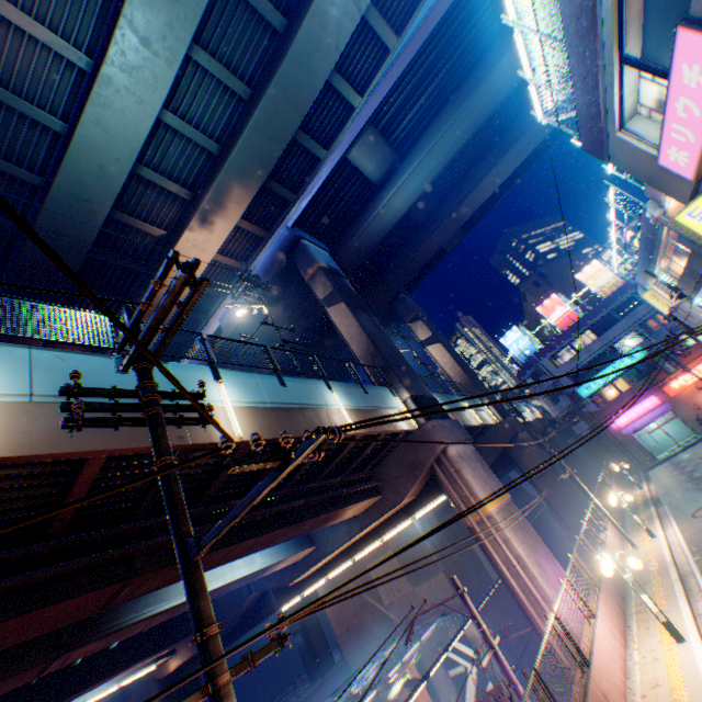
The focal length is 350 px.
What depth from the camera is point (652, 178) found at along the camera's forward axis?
10945mm

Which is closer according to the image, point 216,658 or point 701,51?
point 216,658

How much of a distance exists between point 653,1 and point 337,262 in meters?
21.5

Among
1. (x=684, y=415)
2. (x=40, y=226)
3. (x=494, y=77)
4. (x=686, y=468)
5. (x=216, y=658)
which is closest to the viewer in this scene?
(x=216, y=658)

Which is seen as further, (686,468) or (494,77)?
(686,468)

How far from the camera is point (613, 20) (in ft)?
24.9

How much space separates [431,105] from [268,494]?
2514cm

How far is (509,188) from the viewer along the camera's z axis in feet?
110

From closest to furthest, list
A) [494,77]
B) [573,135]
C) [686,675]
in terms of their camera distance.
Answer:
1. [686,675]
2. [573,135]
3. [494,77]

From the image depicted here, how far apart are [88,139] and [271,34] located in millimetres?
9049

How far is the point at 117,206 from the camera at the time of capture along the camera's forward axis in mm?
17641

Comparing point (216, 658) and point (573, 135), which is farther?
point (573, 135)

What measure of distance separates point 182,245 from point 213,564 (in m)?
15.5

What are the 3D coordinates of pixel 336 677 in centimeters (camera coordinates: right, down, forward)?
(-114, 2516, 2706)

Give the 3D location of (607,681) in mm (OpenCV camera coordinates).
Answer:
(6157, 7950, 8438)

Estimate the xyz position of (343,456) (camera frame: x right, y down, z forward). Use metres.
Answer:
(-0.32, 4.71, 15.62)

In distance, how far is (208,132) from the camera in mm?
17047

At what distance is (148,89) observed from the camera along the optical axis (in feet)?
44.9

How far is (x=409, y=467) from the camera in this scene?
54.9ft

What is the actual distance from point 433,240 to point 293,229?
13242 mm

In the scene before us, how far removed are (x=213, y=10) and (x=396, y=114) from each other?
12.0 metres

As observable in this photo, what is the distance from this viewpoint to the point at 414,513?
17781 mm

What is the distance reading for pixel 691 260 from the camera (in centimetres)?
1947
